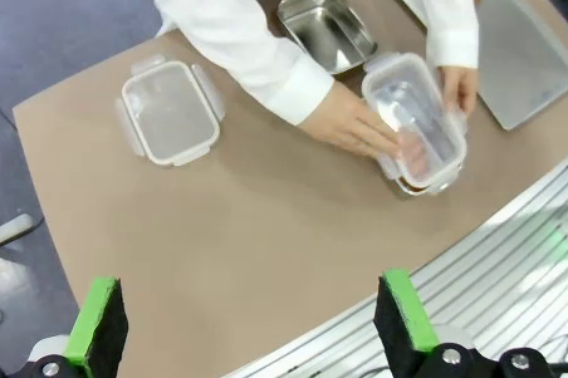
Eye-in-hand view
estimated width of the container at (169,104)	17.6 centimeters
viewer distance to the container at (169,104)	78.6 centimeters
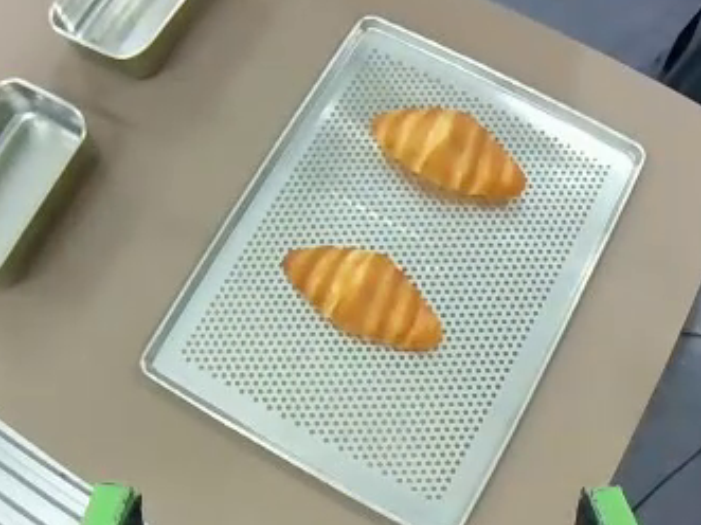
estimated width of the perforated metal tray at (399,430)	30.9 centimeters
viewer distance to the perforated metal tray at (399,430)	63.5 centimeters
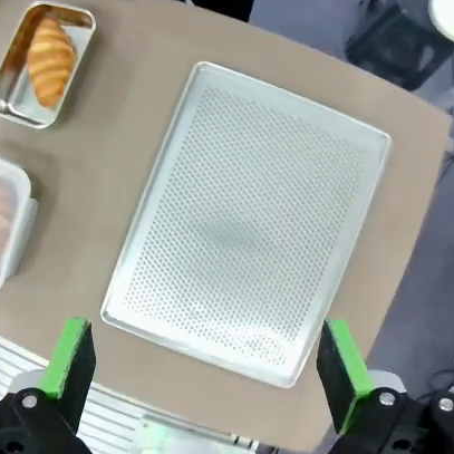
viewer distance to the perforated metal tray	56.6 centimeters
